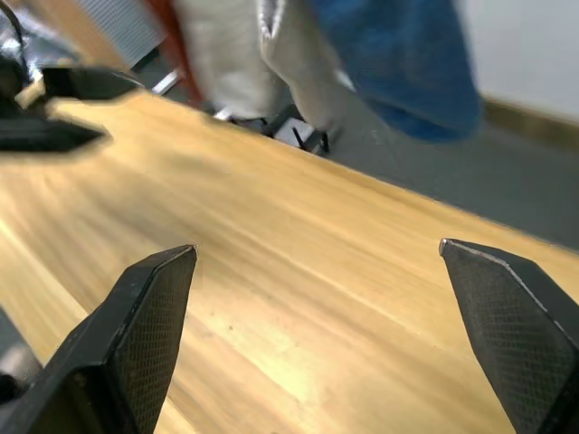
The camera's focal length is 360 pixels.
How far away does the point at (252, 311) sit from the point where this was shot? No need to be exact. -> 0.31 metres or so.
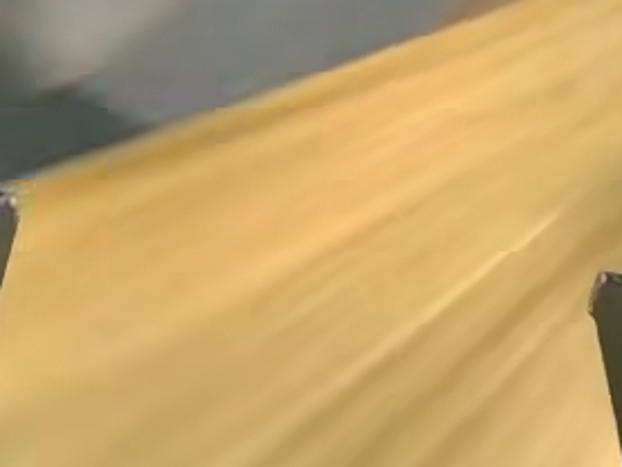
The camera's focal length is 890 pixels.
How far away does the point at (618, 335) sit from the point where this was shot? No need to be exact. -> 0.11 metres or so.
